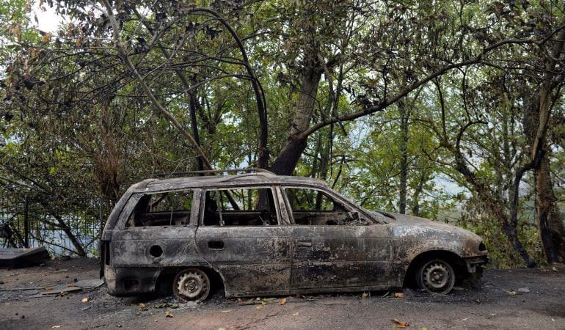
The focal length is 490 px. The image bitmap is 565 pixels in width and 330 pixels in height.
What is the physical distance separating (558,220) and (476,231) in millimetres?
5792

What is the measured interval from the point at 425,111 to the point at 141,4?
1236cm

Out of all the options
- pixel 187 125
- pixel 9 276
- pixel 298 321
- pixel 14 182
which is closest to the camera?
pixel 298 321

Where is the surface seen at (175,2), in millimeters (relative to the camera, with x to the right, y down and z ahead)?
(-1726, -2610, 7887)

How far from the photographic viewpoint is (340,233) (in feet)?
21.3

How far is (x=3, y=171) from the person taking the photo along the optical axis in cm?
1267

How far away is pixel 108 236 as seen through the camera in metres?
6.48

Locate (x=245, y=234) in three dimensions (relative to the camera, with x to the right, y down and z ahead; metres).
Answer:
(-0.49, 0.91, 6.46)

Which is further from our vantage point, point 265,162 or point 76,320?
point 265,162

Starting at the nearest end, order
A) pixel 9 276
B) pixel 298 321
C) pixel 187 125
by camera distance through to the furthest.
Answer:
pixel 298 321 → pixel 9 276 → pixel 187 125

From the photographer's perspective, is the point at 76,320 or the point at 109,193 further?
the point at 109,193

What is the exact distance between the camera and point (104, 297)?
7246 mm

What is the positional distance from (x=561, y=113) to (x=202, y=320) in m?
9.73

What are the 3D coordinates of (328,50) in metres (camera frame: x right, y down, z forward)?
(0.94, -2.35, 10.10)

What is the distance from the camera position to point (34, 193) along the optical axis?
12477 mm

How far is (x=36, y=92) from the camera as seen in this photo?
9469 millimetres

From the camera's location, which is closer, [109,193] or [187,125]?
[109,193]

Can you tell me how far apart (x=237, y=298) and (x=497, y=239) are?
1066cm

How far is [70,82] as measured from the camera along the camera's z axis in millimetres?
9602

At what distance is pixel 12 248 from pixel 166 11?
6.35 meters

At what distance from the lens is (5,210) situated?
12664 mm

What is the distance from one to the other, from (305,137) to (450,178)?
13191mm

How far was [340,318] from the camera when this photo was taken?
5730 millimetres
